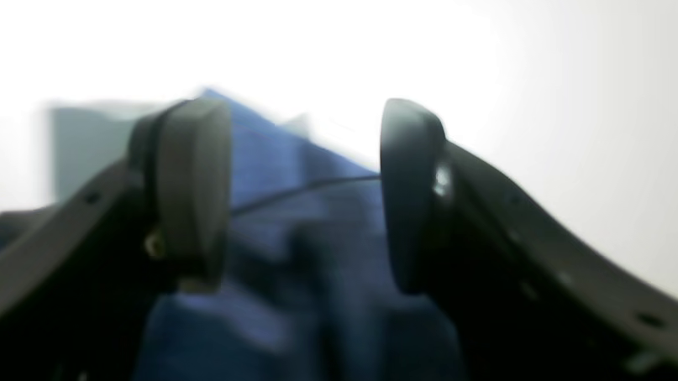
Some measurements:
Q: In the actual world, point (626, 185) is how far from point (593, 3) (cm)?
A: 10.3
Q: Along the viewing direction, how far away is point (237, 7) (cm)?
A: 15.8
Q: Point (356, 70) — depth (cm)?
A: 18.2
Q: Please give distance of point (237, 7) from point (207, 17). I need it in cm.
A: 1.1
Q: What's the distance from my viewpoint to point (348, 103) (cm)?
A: 18.2
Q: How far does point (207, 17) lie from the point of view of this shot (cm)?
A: 15.4
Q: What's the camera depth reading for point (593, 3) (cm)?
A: 23.8
